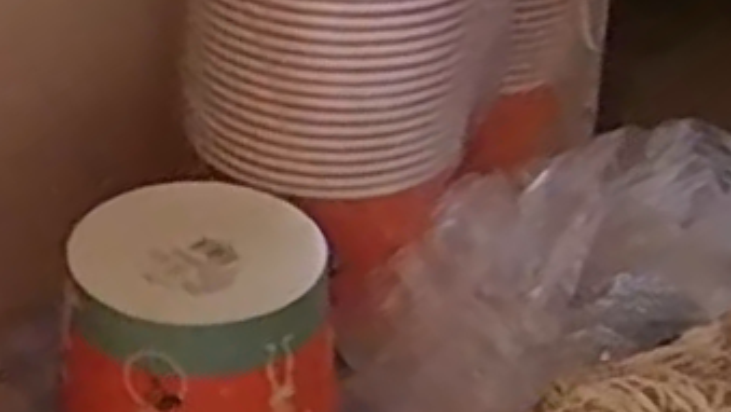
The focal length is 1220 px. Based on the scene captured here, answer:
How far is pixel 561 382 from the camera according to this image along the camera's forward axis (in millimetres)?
712

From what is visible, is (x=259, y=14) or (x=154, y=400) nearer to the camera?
(x=154, y=400)

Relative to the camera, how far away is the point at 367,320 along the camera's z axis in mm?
694

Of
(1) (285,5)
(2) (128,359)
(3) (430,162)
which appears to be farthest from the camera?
(3) (430,162)

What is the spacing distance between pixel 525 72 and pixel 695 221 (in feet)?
0.488

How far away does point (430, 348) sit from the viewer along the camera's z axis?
0.689m

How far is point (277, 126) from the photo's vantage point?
0.684 meters

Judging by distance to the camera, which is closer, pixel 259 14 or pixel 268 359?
pixel 268 359

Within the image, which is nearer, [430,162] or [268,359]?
[268,359]

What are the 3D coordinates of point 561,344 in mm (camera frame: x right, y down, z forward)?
(114, 80, 732)

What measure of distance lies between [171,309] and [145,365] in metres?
0.029

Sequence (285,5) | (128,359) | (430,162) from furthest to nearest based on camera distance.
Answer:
(430,162) → (285,5) → (128,359)

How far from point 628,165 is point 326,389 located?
0.260 metres

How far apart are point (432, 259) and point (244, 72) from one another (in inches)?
5.87

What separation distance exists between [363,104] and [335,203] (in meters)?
0.064

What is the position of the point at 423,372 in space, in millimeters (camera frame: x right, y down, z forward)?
(32, 92, 693)

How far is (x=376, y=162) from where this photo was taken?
2.284ft

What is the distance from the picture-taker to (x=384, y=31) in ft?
2.151

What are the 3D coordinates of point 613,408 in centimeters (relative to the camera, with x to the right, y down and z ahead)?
(12.8, 10.5, 65.4)

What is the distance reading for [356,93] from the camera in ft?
2.198

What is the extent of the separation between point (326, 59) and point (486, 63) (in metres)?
0.102

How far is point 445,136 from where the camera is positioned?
71.0cm

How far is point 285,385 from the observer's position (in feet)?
1.993
